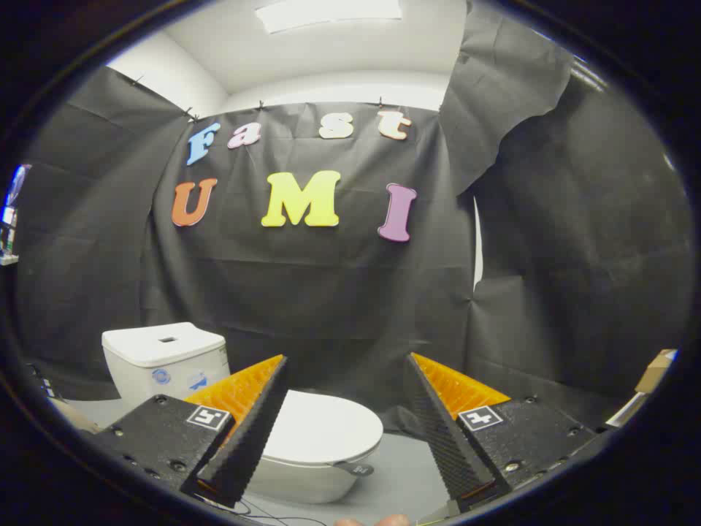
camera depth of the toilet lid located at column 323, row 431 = 0.401 meters
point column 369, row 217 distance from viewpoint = 1.094 meters
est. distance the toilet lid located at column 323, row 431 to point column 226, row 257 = 1.043 meters
